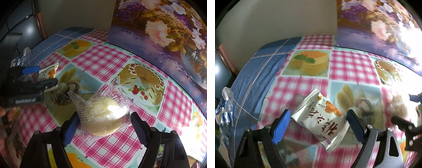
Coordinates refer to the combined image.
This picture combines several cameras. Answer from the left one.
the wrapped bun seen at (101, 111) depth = 3.7 inches
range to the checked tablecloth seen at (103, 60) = 8.1 inches
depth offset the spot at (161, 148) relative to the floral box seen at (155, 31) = -2.4 inches
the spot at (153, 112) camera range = 4.9 inches
